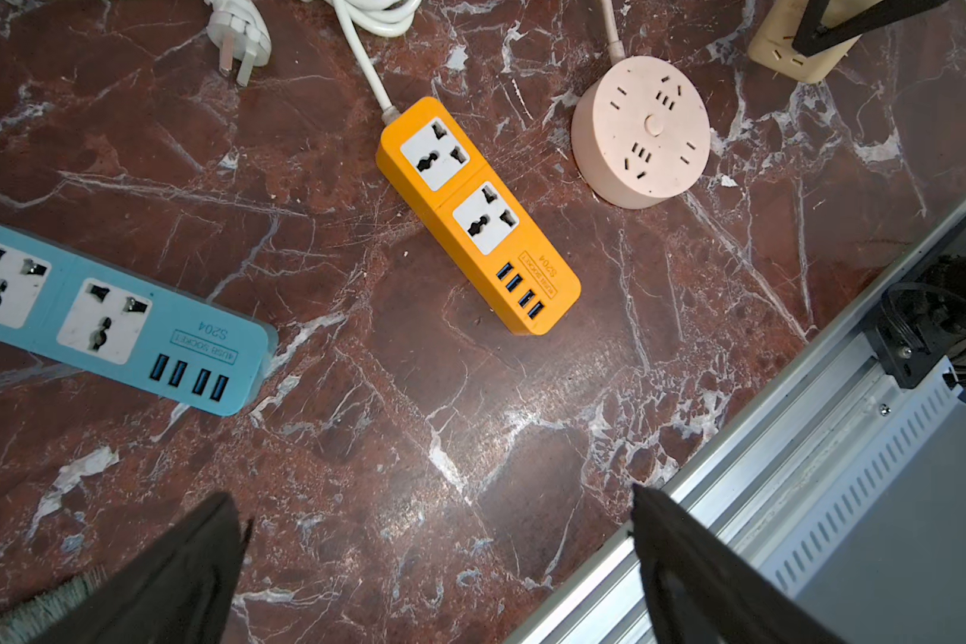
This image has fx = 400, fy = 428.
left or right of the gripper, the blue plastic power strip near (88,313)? Left!
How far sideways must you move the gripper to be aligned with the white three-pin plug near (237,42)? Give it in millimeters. From here, 117 mm to the left.
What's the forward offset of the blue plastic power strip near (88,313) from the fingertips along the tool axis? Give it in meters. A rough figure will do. It's 0.11 m.
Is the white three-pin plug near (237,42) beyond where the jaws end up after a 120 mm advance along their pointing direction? Yes
